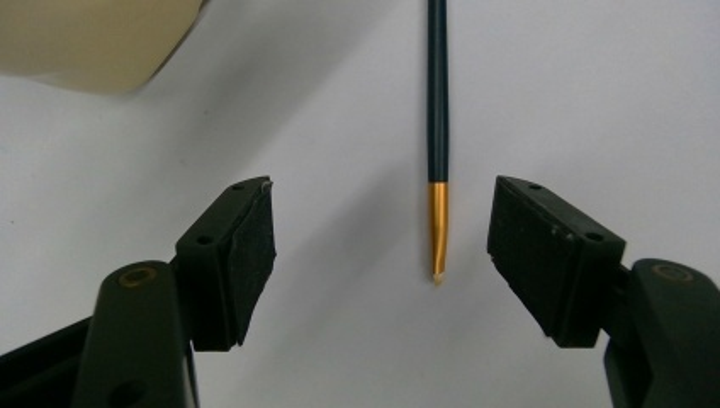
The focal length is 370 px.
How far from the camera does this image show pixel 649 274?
0.220 ft

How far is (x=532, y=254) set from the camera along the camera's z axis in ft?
0.282

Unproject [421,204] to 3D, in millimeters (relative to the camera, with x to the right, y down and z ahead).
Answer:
(25, 0, 147)

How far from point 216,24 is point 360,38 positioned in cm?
5.6

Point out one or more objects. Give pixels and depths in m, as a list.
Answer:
- paintbrush (437, 135): 0.140 m

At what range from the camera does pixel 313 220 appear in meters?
0.148

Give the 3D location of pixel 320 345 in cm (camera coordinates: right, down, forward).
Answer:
(-1.7, 5.9, 15.4)

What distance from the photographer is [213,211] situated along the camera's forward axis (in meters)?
0.085

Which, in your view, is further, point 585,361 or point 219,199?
point 585,361

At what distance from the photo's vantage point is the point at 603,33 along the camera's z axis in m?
0.138

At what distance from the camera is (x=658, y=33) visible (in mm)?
138

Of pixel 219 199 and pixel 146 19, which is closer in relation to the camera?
pixel 219 199

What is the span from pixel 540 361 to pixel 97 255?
19.0 cm

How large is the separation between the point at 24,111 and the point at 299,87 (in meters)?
0.111

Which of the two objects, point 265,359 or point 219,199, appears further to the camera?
point 265,359

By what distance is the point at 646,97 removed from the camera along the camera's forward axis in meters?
0.140

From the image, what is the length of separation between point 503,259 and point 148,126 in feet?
0.455

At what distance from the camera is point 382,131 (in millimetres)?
144
